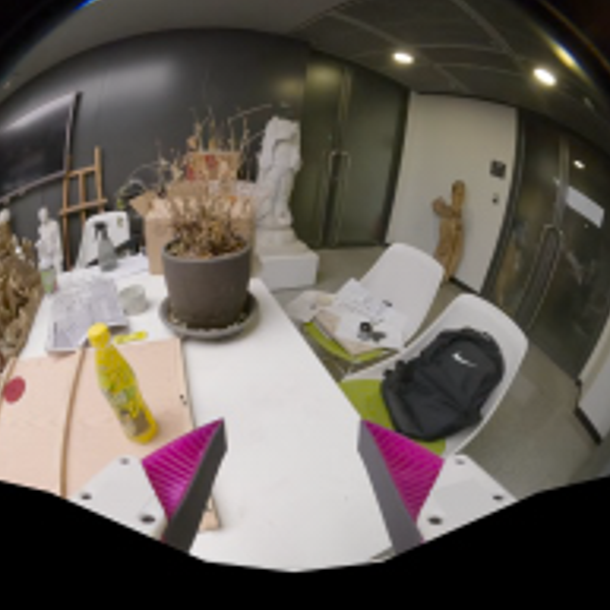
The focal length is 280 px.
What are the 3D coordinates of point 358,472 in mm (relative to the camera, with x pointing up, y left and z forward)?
(-281, -94, 400)

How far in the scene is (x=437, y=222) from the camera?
10.844 feet

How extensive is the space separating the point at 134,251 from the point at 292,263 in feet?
4.310

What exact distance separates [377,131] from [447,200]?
4.252 ft

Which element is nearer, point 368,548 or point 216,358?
point 368,548

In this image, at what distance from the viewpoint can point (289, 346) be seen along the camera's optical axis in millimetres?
673

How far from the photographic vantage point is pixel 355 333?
1.213 meters

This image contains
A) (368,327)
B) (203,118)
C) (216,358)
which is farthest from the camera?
(203,118)

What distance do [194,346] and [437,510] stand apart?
638 millimetres

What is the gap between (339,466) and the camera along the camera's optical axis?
409 mm

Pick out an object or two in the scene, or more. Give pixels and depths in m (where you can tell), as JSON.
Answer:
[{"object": "pale wooden board", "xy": [52, 412]}, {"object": "round brown pot", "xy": [207, 279], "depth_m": 0.576}, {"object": "white table", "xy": [273, 396], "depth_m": 0.528}, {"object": "small white cup-like vessel", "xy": [134, 301], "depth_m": 0.675}]

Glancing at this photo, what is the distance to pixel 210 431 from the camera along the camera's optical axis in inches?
5.20

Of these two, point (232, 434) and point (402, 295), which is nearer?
point (232, 434)

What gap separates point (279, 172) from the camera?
7.033ft

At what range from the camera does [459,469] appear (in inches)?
3.43

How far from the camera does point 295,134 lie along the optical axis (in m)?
2.073

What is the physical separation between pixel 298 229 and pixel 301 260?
40.73 inches

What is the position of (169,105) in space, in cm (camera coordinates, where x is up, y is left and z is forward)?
(182.6, 118.5, 174.3)
